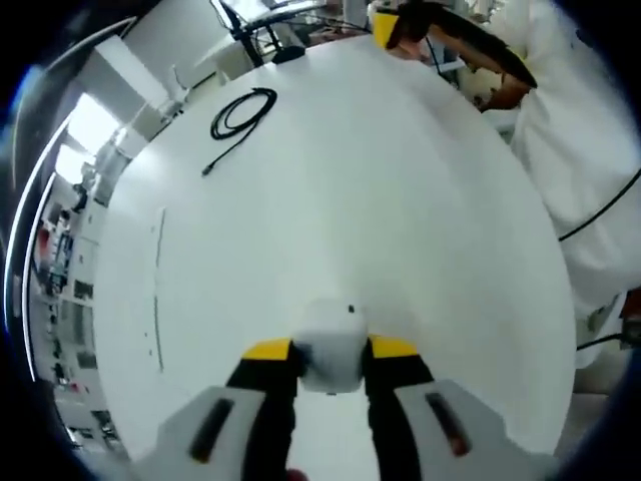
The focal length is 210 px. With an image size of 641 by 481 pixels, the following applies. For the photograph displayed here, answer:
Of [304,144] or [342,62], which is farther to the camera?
[342,62]

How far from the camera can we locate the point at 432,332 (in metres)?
0.153

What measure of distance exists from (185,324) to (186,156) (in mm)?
355

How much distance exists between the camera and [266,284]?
210mm

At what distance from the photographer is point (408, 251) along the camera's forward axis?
183mm

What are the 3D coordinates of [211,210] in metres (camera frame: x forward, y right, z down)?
(0.274, -0.167, -0.044)

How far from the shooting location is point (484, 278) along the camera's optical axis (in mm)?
153

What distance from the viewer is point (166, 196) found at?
339 mm

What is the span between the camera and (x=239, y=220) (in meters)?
0.250

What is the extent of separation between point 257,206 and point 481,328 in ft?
0.907

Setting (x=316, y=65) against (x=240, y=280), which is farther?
(x=316, y=65)

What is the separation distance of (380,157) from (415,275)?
0.450ft

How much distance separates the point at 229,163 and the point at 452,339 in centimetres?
37.3

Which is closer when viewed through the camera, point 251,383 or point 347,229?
point 251,383

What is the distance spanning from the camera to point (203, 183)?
30.5 cm

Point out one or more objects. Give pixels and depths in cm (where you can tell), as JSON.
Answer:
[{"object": "white desk", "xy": [401, 200], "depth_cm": 20.1}, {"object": "white charger adapter", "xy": [331, 341], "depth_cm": 8.5}, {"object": "black Type-C cable", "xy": [243, 112]}]

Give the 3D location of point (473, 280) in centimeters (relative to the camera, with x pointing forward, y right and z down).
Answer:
(15.6, 13.4, 3.6)

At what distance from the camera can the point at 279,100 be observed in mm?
332
